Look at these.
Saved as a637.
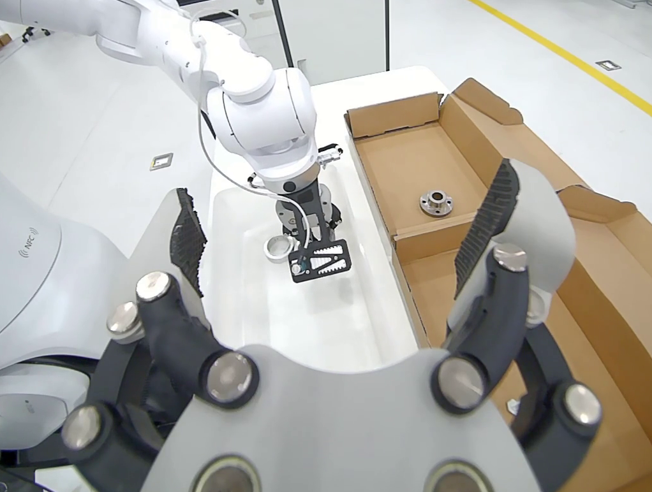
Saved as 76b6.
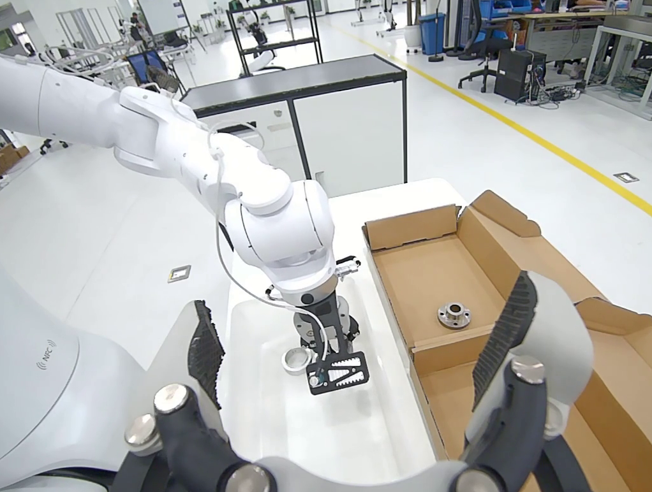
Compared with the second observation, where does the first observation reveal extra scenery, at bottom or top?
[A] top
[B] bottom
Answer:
B
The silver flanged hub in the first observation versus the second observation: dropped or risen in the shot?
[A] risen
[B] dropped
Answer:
A
